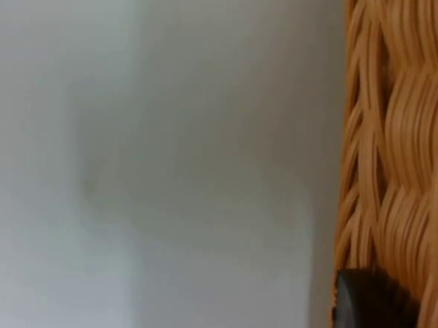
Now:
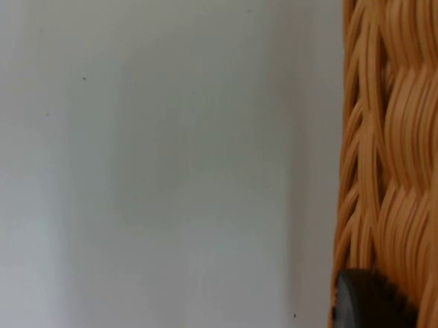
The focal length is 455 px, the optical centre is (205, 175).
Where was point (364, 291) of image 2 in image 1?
on the gripper
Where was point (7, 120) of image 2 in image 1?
out of view
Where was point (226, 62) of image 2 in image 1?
hidden
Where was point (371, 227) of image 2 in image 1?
moved
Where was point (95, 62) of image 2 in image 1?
[207, 323]
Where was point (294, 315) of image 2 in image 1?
out of view
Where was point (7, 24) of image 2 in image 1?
[110, 321]
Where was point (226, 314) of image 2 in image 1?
out of view
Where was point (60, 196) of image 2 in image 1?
out of view
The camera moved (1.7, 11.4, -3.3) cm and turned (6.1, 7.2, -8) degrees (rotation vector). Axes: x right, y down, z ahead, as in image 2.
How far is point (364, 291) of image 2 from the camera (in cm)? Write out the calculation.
Same point in image 1: it moves with the camera, so can't triangulate
Estimated depth ≈ 12.6 cm
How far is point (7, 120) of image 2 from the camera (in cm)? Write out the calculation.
Same point in image 1: out of view, so can't triangulate
Estimated depth ≈ 17.7 cm
